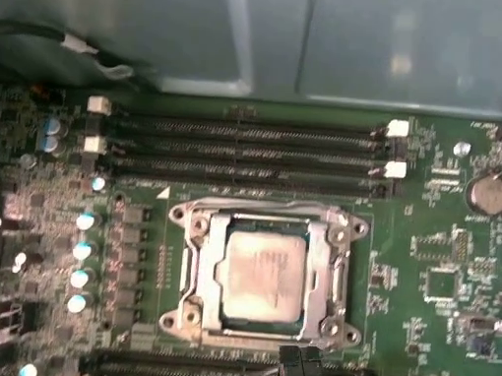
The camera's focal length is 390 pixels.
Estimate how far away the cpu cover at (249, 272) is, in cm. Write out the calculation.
Actual size: about 8.3 cm
Edges: (182, 267), (346, 281)
Apparent size = sqrt((346 - 182)^2 + (281 - 267)^2) = 165 px
Distance from the camera = focal length * actual size / apparent size = 390 * 8.3 / 165 = 19.6 cm
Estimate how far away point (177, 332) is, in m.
0.198
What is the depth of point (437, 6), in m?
0.118
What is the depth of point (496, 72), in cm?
15.7
